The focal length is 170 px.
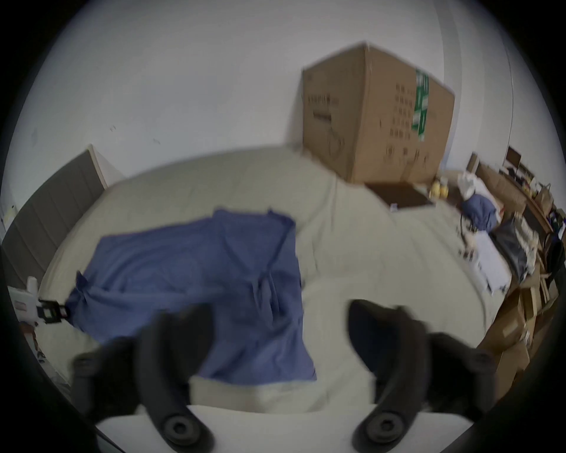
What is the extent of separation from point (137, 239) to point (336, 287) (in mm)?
498

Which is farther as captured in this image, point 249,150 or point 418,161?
point 249,150

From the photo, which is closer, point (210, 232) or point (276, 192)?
point (210, 232)

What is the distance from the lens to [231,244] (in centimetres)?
31.8

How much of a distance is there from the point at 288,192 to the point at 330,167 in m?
0.285

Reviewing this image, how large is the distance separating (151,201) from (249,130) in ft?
2.247

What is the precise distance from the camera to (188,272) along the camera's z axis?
27.2 centimetres

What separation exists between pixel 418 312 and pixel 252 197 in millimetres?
491

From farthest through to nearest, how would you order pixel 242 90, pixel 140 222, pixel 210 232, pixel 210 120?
pixel 210 120 > pixel 242 90 > pixel 140 222 > pixel 210 232

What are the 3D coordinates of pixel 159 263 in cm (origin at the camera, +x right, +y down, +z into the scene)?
(-25.9, 7.6, 28.4)

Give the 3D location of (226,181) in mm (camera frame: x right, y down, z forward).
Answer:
(-202, -163, 568)

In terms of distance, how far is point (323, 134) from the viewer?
66.5 centimetres

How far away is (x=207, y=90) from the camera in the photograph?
0.667 meters

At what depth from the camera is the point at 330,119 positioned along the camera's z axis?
22.59 inches

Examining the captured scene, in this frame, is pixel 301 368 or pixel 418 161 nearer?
pixel 301 368

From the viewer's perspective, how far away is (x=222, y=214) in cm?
38.5

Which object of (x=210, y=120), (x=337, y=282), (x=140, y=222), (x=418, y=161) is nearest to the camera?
(x=337, y=282)

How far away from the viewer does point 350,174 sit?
53.2 cm

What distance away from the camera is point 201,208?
44.7 cm

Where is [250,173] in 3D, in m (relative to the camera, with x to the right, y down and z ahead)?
(-0.124, -0.202, 0.609)

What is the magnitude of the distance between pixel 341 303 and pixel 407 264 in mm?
181

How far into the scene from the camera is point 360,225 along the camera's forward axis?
38.3cm

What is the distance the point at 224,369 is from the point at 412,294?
1.103ft
